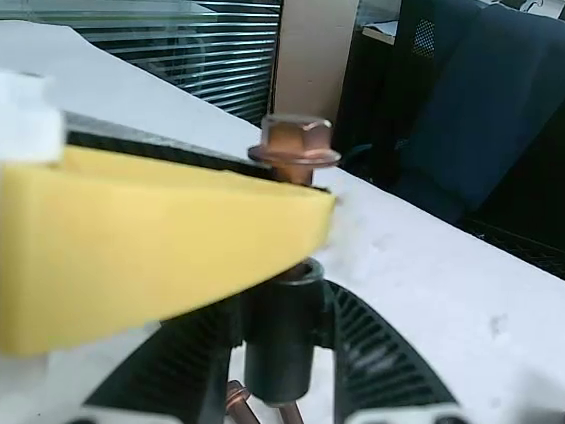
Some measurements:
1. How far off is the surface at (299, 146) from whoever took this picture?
Roughly 10 centimeters from the viewpoint.
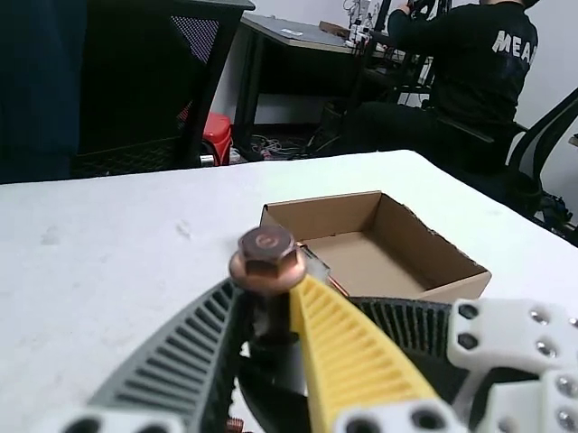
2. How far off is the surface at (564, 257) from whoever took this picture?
Roughly 53 centimeters from the viewpoint.
